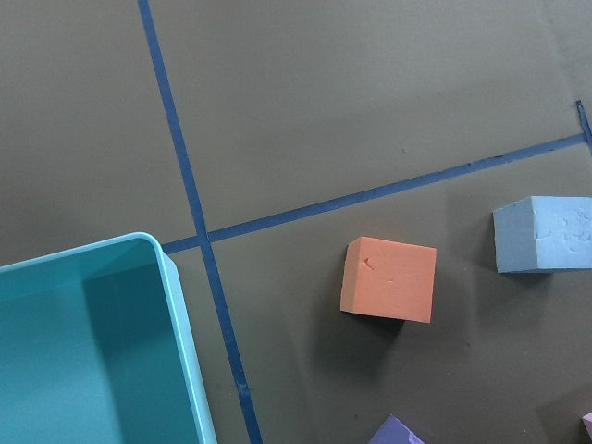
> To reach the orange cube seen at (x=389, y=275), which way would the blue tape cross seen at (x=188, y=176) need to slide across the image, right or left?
right
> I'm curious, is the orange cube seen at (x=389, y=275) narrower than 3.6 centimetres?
no
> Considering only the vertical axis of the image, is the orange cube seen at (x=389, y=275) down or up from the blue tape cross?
down
